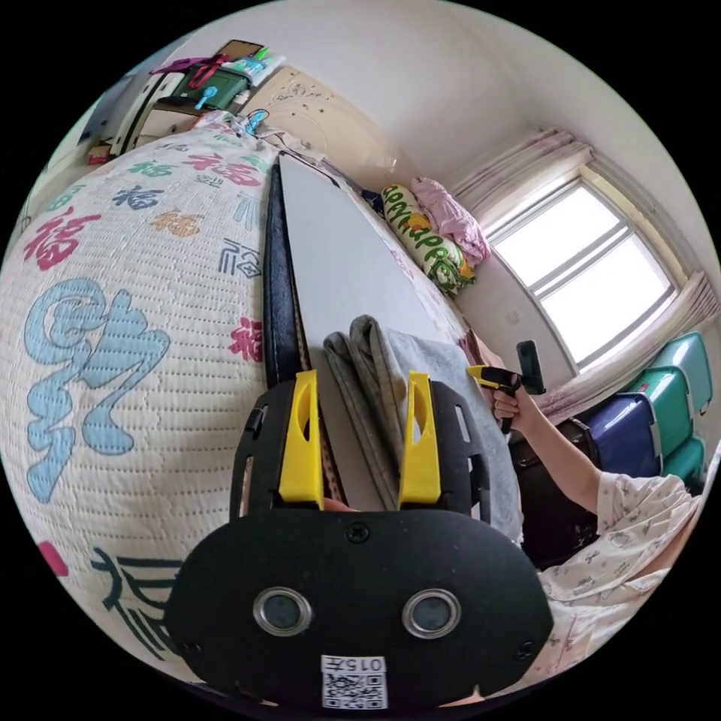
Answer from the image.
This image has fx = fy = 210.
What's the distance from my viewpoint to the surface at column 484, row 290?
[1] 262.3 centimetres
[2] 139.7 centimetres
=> 2
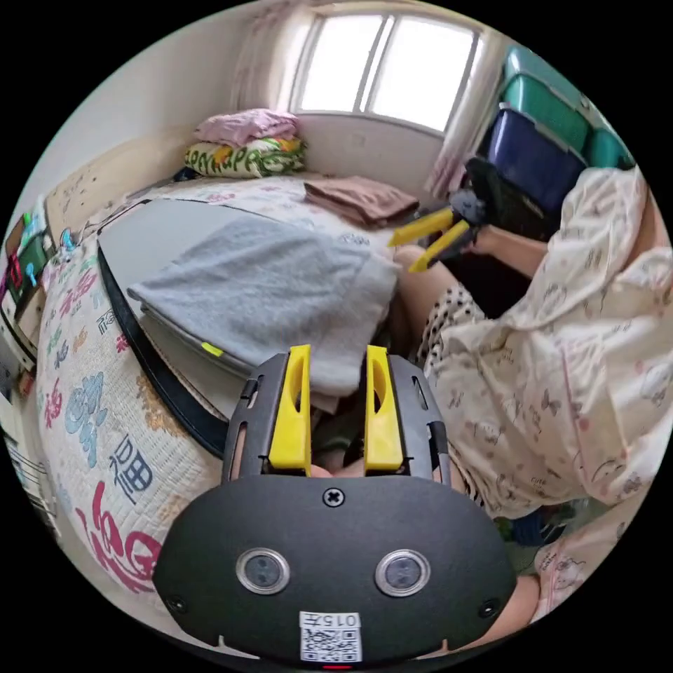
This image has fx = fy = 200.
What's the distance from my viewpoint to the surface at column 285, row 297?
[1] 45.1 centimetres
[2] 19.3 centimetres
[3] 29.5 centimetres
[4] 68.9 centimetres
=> 3
